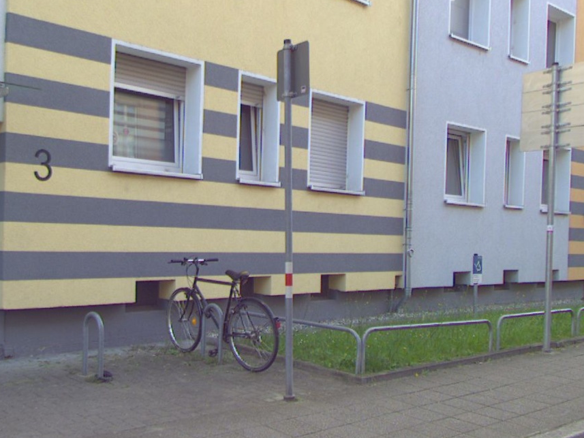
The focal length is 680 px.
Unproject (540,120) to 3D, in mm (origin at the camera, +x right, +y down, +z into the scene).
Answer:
(3150, -1209, 9133)

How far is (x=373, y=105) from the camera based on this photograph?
34.7 ft

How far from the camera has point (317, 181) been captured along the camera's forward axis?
10059 mm

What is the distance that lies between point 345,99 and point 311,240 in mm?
2254

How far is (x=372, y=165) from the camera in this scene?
10.6 m

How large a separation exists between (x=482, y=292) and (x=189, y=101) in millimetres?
7386

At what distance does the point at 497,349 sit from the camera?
819 centimetres

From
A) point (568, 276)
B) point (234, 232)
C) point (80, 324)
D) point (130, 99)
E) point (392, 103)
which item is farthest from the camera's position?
point (568, 276)

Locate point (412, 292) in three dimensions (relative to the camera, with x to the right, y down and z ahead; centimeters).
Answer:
(200, 119, 1164)

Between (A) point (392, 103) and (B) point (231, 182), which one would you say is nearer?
(B) point (231, 182)

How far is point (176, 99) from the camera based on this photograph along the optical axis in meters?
8.32

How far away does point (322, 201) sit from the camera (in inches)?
384

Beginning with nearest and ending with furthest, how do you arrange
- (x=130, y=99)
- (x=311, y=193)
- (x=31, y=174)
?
(x=31, y=174)
(x=130, y=99)
(x=311, y=193)

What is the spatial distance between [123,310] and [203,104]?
2.53m

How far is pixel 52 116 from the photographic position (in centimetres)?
664

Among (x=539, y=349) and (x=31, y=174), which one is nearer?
(x=31, y=174)

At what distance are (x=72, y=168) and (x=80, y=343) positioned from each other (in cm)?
180

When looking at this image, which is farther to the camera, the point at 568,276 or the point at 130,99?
the point at 568,276

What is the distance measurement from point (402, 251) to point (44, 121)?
6380 mm

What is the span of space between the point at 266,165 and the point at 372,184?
2.09 m

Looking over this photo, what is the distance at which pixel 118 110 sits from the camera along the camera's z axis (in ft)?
25.3

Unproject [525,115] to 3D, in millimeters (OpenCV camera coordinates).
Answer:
(3034, -1298, 9342)

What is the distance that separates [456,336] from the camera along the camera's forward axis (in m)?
8.52
